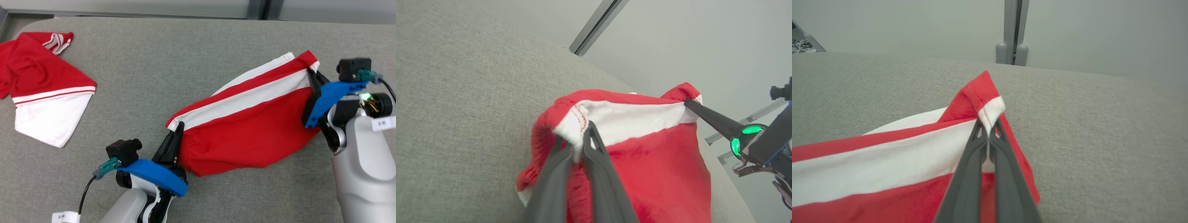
1. what is distance between the spot at (399, 50) and the spot at (447, 65)
I need it in centimeters.
3.4 cm
2. What's the camera depth reading for the spot at (480, 206) (centimeters)?
10.4 cm
3. If you stretched a string from the spot at (467, 97) straight to the spot at (473, 19), how long would it be (centimeters)?
12.7 cm
4. What's the depth of the spot at (490, 55) in this frame (centimeters)?
18.6 cm
5. What's the depth of the spot at (447, 65) in this frame (centimeters)?
14.4 cm
6. Estimate how far the spot at (560, 28) lies from the spot at (480, 206) in the physical scene. I need it in centimeters.
58.0 cm
7. Compute the depth of the spot at (473, 19) in camera coordinates. I need it in centimeters.
20.6 cm
8. Work out how far the spot at (399, 50) is from the camera's viewpoint. I need it in centimeters.
12.4 cm
